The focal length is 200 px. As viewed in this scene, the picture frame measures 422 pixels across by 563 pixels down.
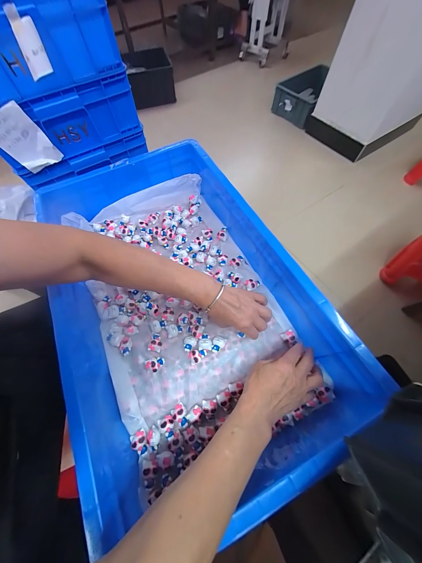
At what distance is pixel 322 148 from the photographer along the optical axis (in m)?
1.457

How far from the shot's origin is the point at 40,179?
58.0 centimetres

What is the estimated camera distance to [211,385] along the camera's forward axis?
0.381 metres

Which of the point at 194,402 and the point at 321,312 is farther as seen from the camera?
the point at 194,402

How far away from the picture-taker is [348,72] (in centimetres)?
111.7

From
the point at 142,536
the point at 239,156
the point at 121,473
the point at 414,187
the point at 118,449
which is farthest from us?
the point at 239,156

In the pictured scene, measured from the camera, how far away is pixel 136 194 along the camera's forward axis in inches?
20.60

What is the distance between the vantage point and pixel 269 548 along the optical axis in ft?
2.135

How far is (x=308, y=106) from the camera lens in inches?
53.73

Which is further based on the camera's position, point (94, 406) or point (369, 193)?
point (369, 193)

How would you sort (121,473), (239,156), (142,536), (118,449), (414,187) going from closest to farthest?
(142,536) < (121,473) < (118,449) < (414,187) < (239,156)

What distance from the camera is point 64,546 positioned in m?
0.252

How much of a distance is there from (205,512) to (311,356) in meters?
0.248

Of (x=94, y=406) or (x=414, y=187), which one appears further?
(x=414, y=187)

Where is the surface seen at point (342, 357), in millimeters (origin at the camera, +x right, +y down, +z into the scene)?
(199, 116, 323)

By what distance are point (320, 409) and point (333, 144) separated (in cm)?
167.0

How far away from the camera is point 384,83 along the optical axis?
1081 millimetres

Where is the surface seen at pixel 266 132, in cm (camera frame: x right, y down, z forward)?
(44.3, -122.6, 166.3)

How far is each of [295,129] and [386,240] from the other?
1055 mm

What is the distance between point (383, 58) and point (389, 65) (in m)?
0.044

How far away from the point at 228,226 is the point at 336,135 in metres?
1.378

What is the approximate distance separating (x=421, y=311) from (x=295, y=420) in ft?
2.994

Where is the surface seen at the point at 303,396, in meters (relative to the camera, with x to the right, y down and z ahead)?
(0.135, 0.169, 0.310)
